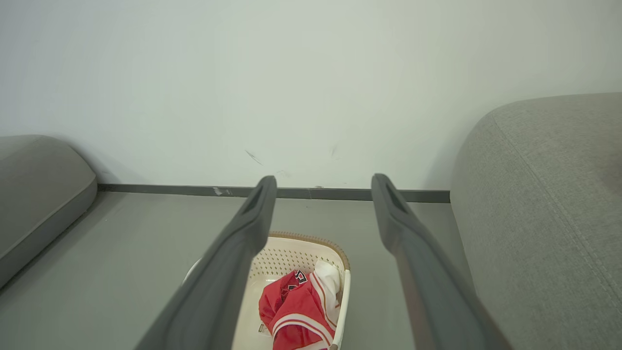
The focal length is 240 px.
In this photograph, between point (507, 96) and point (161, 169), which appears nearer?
point (507, 96)

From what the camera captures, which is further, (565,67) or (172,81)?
(172,81)

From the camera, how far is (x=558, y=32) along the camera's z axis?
373mm

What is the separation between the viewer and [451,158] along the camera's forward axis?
1.900ft

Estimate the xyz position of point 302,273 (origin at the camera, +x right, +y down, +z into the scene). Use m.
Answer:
(-0.019, 0.211, 0.514)

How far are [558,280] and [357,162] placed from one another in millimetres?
474

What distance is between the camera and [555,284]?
217 millimetres

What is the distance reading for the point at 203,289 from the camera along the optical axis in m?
0.062

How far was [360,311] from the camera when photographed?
1.670 ft

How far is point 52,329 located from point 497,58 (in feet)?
3.955

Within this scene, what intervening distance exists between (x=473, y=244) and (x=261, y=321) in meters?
0.444

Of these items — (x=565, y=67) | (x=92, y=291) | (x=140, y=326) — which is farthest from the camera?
(x=92, y=291)

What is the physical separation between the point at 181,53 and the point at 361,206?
631mm

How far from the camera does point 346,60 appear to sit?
1.623ft

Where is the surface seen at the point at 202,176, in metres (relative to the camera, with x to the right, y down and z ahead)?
(-0.391, 0.007, 0.861)

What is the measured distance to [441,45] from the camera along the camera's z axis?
43.3cm

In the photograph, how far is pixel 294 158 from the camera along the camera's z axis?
70.5 centimetres

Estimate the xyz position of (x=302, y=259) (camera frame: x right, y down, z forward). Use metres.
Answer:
(-0.021, 0.187, 0.530)

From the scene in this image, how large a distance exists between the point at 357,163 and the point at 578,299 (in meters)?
0.498

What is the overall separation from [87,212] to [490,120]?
1383 millimetres

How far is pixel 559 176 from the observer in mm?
254

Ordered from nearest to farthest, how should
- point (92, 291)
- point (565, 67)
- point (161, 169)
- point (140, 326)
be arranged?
point (565, 67)
point (140, 326)
point (92, 291)
point (161, 169)
